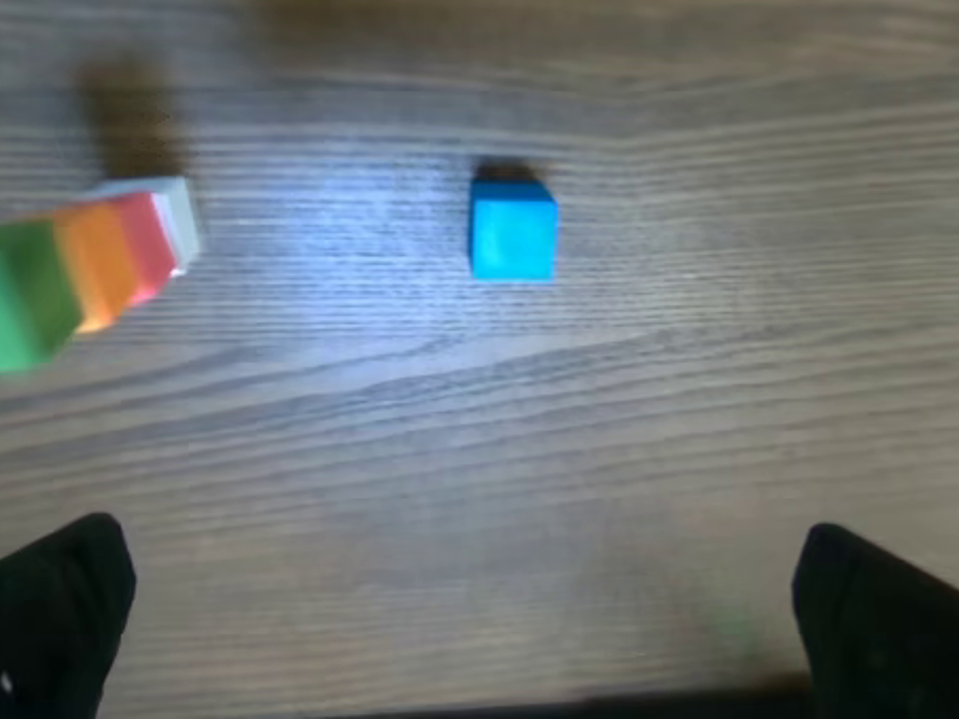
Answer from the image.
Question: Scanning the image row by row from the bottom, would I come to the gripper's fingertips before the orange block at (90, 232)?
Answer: yep

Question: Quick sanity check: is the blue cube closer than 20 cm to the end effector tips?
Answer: yep

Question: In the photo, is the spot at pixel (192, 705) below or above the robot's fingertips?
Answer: below

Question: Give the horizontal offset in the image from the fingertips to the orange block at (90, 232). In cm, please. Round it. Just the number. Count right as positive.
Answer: -10

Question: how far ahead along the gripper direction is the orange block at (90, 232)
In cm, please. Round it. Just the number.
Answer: 8

